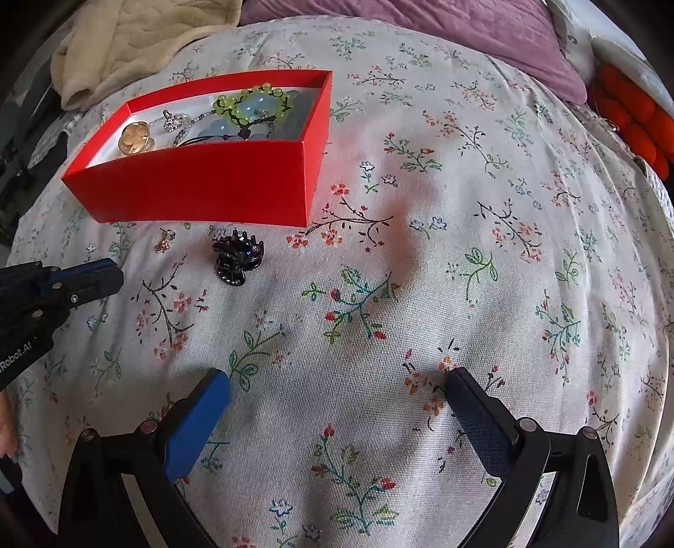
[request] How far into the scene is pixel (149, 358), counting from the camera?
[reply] Its depth is about 10.6 centimetres.
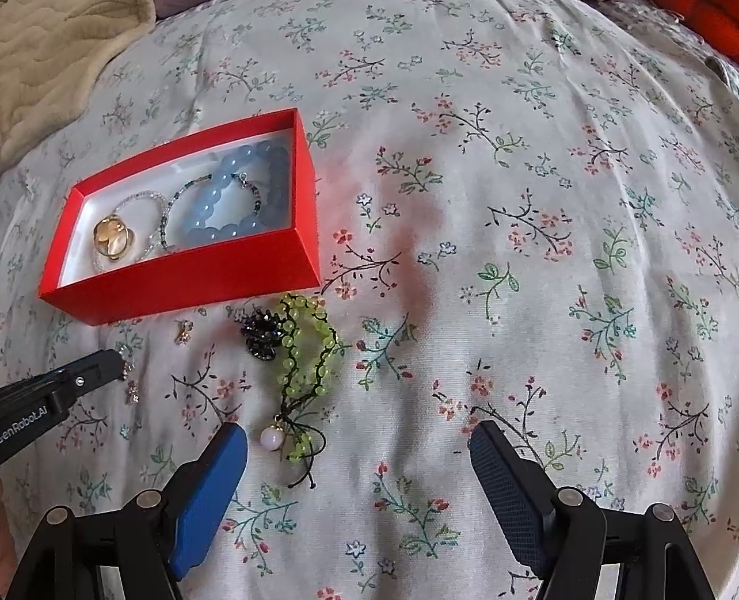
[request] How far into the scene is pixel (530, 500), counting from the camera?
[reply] Its depth is about 6.7 centimetres.
